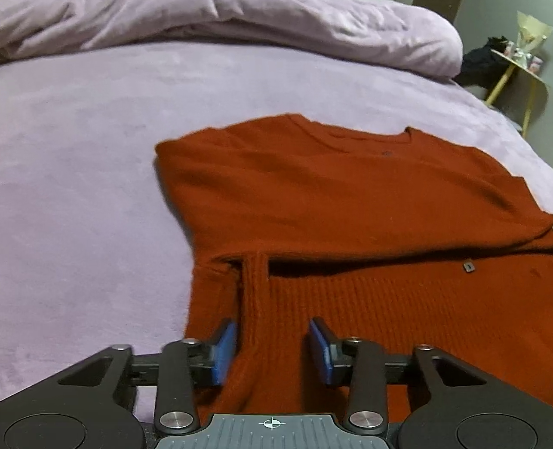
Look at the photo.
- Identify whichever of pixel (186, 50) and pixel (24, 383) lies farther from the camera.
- I think pixel (186, 50).
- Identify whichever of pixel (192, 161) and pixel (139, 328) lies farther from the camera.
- I think pixel (192, 161).
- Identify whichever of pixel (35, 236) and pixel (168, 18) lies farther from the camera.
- I think pixel (168, 18).
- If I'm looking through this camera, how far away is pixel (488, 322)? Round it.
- Depth: 7 in.
